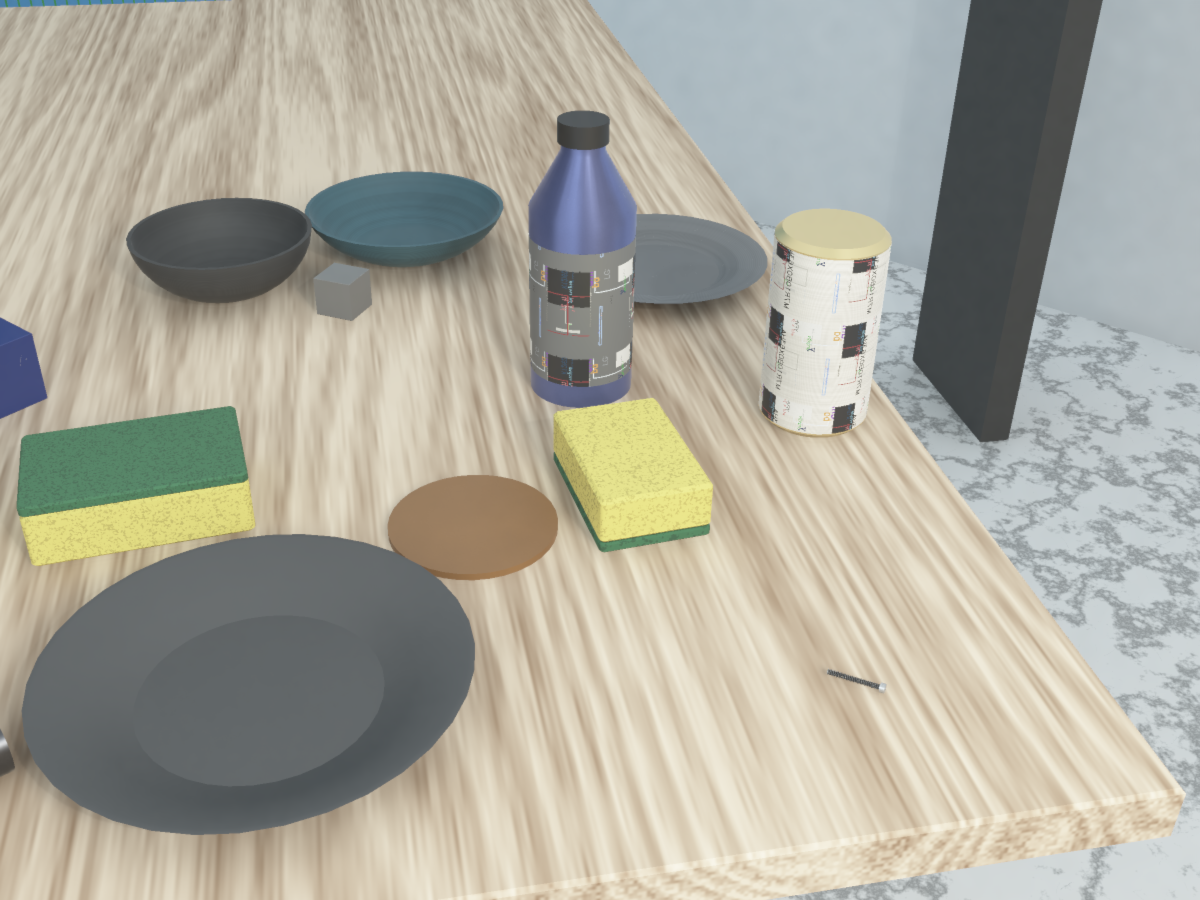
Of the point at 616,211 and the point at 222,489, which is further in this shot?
the point at 616,211

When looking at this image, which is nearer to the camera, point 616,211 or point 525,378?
point 616,211

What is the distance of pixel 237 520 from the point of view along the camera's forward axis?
0.694 metres

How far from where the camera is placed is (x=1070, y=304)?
3042 millimetres

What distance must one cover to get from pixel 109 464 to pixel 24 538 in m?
0.062

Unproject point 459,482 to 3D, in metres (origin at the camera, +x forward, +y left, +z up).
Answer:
(0.737, 0.078, -0.018)

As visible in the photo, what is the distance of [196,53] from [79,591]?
3.103ft

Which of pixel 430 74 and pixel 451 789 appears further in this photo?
pixel 430 74

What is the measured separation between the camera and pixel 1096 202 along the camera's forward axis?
9.530 feet

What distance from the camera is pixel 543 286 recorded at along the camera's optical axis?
2.562 ft

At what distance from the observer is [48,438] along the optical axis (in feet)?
2.317

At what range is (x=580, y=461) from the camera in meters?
0.706

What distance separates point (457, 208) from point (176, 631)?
511mm

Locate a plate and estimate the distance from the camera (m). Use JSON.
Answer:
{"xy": [248, 684], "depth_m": 0.597}

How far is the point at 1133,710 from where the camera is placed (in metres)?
1.948

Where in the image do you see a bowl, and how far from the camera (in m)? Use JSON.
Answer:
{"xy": [404, 217], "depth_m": 1.046}

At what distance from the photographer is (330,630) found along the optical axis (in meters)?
0.629

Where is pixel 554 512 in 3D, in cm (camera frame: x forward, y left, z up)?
(71.4, 2.5, -3.4)

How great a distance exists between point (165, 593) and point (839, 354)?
0.387 metres
